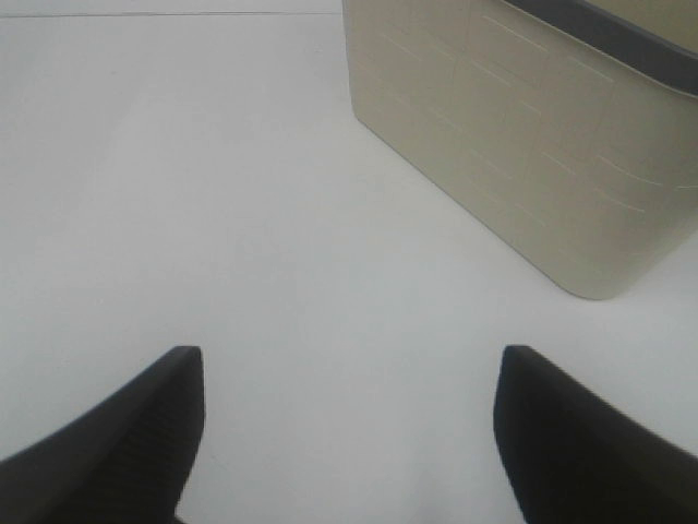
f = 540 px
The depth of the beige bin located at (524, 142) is 0.367m.
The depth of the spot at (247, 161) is 0.520m.
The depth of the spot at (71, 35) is 0.665m.
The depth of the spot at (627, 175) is 0.316m.
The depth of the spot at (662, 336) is 0.397m.
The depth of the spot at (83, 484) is 0.068m.
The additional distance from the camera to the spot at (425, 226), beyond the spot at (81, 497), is 0.399m.
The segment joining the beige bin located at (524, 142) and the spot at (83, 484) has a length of 0.348m.
